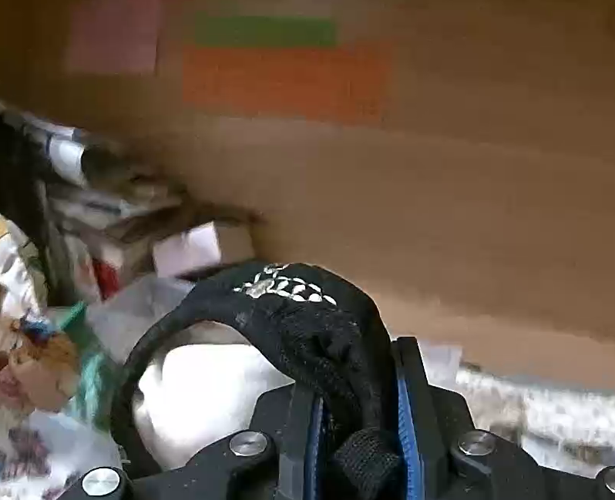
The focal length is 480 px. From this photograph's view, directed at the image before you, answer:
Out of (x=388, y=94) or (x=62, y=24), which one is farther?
(x=62, y=24)

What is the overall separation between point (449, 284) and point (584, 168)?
0.16 metres

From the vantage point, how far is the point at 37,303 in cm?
17.2

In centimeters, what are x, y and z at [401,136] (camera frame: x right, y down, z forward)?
(7.8, -9.5, 38.7)

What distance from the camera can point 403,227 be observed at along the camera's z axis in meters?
0.42

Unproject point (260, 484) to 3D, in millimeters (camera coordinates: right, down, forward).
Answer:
(-9, 39, 73)

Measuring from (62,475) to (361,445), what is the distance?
27.8cm

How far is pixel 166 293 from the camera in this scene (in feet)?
1.25

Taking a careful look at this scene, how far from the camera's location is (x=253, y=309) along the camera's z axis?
11.4cm

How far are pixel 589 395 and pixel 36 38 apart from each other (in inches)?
28.34

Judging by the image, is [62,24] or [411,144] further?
[62,24]

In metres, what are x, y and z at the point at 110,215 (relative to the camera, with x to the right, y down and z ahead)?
(-0.172, -0.029, 0.390)

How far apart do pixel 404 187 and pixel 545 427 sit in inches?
9.12

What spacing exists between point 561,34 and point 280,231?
311mm

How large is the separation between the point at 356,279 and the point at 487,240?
0.13 meters

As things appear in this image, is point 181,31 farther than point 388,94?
Yes

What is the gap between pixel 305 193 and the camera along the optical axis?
43.9cm

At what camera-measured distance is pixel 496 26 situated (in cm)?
32.3

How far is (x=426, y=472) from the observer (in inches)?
2.81

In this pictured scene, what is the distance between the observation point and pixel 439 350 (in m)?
0.30

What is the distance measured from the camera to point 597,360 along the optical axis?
1.268 feet

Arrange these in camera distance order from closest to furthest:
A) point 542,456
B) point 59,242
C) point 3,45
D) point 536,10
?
point 542,456 < point 536,10 < point 59,242 < point 3,45

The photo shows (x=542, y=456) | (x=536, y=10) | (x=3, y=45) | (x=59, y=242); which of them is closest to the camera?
(x=542, y=456)
